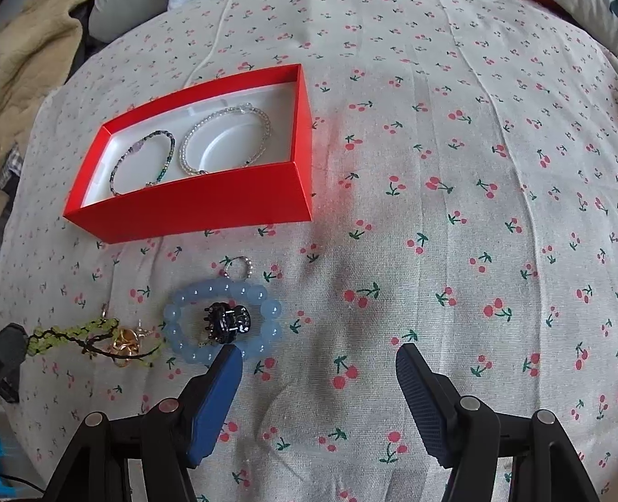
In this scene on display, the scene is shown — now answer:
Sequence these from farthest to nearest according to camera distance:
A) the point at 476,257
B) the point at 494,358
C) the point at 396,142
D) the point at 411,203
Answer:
the point at 396,142 → the point at 411,203 → the point at 476,257 → the point at 494,358

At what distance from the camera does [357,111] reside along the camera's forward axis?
19.9 cm

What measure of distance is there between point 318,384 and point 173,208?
13.1cm

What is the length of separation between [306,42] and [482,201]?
0.804 ft

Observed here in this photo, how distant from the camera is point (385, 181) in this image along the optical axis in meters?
0.17

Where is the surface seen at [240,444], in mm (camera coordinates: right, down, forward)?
(-39, 103, 122)

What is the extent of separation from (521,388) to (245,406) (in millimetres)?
155

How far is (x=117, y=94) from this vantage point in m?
0.30

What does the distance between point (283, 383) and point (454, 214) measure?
13.9cm

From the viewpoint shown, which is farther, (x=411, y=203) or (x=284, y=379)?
(x=411, y=203)

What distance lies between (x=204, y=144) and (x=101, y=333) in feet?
0.53

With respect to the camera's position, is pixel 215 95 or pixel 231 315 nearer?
pixel 231 315

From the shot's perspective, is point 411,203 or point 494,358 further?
point 411,203

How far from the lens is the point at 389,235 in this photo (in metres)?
0.15

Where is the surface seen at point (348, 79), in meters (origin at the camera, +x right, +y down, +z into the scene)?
(0.032, -0.151, 0.210)

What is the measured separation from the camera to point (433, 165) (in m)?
0.17

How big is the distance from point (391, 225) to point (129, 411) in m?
0.21

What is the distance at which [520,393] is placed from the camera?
106 mm

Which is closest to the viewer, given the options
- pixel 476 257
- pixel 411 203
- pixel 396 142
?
pixel 476 257

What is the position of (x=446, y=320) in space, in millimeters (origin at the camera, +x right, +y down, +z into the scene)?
(72, 35, 131)

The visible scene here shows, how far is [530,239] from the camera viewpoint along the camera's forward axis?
0.14 meters

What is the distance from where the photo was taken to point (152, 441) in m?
0.05

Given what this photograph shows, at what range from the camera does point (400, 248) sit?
0.493ft
